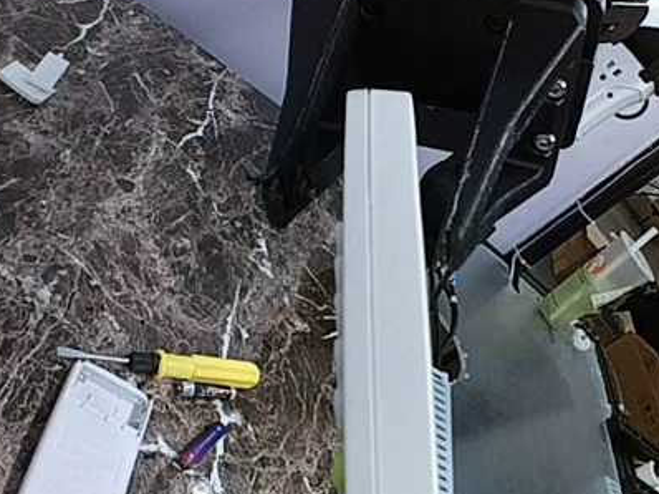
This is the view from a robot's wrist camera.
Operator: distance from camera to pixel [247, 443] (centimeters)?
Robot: 36.8 centimeters, roughly.
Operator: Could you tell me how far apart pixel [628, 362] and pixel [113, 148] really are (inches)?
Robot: Close to 86.6 inches.
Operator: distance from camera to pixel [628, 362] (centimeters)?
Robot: Roughly 206.4 centimeters.
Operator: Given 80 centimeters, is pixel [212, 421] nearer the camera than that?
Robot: Yes.
